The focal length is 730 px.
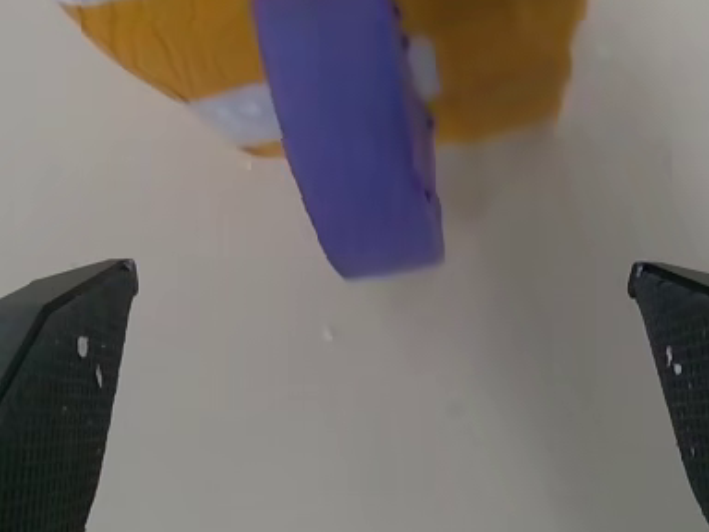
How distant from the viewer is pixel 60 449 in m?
0.074

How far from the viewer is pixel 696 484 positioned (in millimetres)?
91

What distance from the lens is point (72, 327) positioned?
80mm

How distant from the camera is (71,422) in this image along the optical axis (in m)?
0.078

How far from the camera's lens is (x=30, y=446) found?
68mm

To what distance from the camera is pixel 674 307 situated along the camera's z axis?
0.095 m

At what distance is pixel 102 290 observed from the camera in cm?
9.0

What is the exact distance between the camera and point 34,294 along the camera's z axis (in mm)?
79

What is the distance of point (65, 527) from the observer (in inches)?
2.96

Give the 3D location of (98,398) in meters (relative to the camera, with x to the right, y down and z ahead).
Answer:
(-0.031, 0.016, 0.086)
